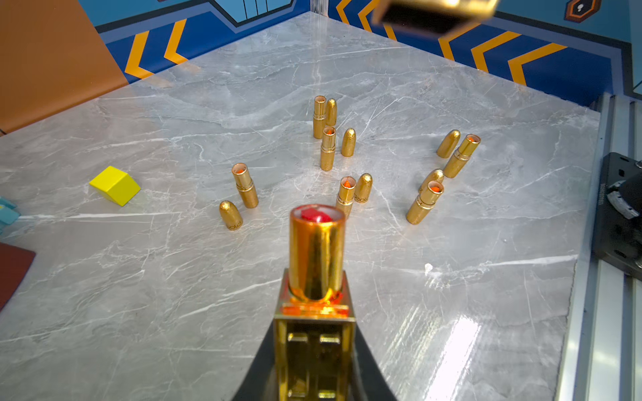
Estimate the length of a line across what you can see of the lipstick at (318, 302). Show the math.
Actual span ≈ 2.3 cm
Endpoints: (277, 302), (351, 302)
Apparent span = 351 - 277 = 74 px
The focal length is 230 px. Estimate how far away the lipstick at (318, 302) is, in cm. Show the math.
Distance from the camera = focal length · actual span / apparent span = 230 · 2.3 / 74 = 7.1 cm
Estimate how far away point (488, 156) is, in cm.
33.8
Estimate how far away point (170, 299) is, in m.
0.219
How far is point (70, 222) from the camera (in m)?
0.264
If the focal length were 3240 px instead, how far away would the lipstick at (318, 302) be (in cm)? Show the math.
Distance from the camera = focal length · actual span / apparent span = 3240 · 2.3 / 74 = 100.7 cm
